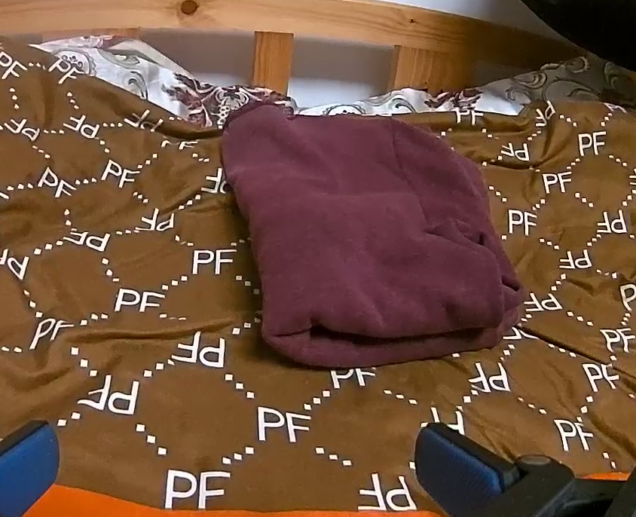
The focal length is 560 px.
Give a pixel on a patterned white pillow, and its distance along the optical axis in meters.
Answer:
(126,62), 0.588 meters

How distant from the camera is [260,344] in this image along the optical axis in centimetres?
36.5

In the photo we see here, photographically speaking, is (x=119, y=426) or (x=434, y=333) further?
(x=434, y=333)

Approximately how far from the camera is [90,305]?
0.352 metres

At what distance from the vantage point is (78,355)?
310mm

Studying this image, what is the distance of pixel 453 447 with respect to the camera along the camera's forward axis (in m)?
0.123

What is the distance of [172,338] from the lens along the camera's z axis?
346mm

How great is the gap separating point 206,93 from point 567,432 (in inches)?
20.70

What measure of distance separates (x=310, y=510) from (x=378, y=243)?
18.4 cm

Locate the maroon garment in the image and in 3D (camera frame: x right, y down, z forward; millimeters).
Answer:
(371, 251), at (36, -5, 371)

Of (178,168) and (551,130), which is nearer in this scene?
(178,168)

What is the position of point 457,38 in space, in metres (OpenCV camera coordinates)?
(0.198, -0.301, 0.713)

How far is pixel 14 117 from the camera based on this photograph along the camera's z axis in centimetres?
43.4

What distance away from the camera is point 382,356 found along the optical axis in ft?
1.195

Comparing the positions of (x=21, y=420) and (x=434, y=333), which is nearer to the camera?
(x=21, y=420)

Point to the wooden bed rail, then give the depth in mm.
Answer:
(157, 10), 599 mm

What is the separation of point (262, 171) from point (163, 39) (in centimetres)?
30.0

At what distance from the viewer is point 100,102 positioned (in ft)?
1.713

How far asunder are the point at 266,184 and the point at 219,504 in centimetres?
25.1

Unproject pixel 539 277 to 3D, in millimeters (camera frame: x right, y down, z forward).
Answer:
(203, 15, 482)
